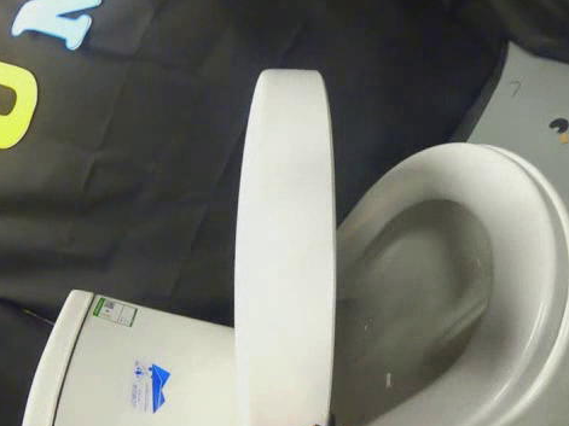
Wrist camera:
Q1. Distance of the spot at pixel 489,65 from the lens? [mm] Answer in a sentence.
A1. The spot at pixel 489,65 sits about 955 mm away.

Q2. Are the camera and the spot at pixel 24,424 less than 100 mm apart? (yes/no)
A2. No.

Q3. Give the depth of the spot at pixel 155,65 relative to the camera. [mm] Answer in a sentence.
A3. I'd say 940 mm.

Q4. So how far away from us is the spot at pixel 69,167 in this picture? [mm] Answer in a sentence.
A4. The camera is 1031 mm from the spot at pixel 69,167.

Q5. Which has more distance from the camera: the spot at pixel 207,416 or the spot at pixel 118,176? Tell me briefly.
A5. The spot at pixel 118,176, I'd say.

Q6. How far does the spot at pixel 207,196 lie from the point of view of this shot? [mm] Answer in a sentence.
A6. It's 1077 mm away.

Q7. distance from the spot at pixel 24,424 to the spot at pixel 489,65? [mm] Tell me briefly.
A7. 1327 mm or so.

